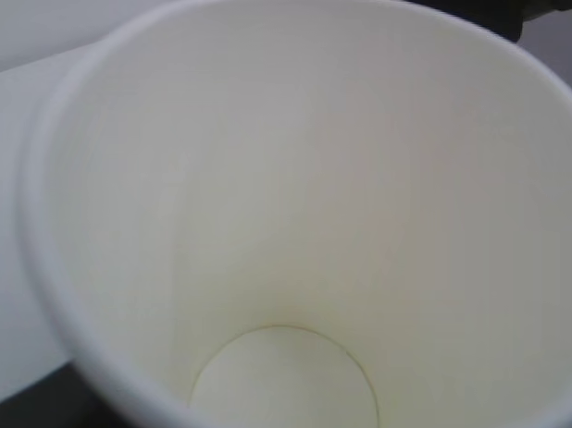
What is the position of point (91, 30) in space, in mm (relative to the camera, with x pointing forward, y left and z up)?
(460, 197, 185)

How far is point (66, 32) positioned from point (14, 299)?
328 millimetres

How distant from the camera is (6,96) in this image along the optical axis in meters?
0.362

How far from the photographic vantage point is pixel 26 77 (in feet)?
1.280

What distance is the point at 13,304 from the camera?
212 millimetres

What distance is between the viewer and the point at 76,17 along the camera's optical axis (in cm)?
44.3

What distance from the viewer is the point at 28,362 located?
0.191m

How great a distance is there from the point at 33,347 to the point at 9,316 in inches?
0.87

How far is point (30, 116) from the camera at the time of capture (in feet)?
1.121

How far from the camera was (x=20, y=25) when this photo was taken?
0.410 meters

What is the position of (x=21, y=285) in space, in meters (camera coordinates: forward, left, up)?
(0.221, 0.126, -0.034)

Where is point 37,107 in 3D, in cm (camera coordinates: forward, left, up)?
(35.3, 19.2, 8.2)

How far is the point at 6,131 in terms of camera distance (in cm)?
32.2

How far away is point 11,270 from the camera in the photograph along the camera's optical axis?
227 millimetres
